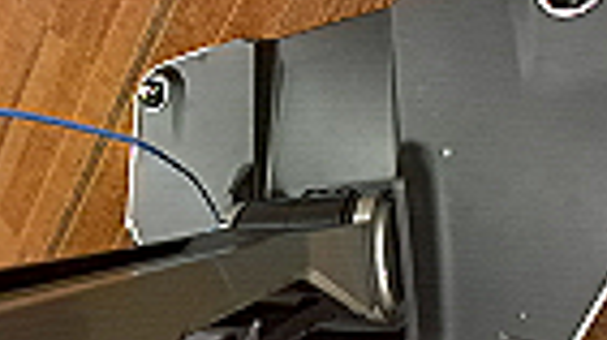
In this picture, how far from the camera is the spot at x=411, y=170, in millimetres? About 397 millimetres.
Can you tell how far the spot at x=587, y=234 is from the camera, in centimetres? About 32.5 centimetres.
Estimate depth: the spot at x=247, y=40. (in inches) About 22.5 inches.
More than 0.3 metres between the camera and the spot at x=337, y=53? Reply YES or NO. YES.
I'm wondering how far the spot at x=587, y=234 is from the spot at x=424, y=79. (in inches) About 8.4 inches.
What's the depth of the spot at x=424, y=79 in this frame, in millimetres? About 415 millimetres.
